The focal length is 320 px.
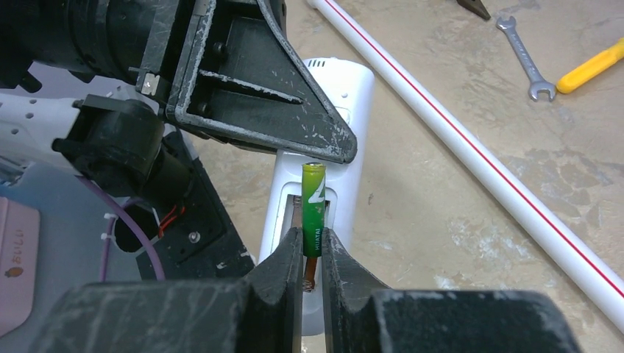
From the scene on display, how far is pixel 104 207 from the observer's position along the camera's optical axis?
0.447 metres

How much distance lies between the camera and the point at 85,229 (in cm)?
43.9

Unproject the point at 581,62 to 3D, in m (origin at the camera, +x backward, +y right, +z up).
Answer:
(-0.336, 0.281, 0.126)

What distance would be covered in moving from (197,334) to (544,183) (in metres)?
0.342

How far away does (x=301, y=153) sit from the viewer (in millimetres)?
153

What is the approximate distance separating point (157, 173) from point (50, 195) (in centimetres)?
27.7

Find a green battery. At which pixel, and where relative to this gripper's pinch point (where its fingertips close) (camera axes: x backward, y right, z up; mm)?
(313,202), offset (9, 0, 17)

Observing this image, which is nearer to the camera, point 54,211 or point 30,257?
point 30,257

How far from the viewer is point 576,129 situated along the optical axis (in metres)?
0.306

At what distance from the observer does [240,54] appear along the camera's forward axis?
15.6 centimetres

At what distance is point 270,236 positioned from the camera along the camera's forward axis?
6.25 inches

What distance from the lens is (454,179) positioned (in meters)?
0.318

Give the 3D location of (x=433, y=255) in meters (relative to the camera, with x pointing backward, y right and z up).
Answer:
(-0.292, 0.106, -0.068)

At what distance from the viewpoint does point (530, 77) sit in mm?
344

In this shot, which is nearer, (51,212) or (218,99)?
(218,99)

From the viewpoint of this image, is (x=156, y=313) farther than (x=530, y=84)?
No

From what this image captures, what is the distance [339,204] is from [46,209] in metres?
0.537

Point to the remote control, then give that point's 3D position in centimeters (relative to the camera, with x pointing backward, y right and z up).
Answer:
[352,103], at (-15.8, 1.7, 3.8)

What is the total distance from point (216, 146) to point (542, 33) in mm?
424
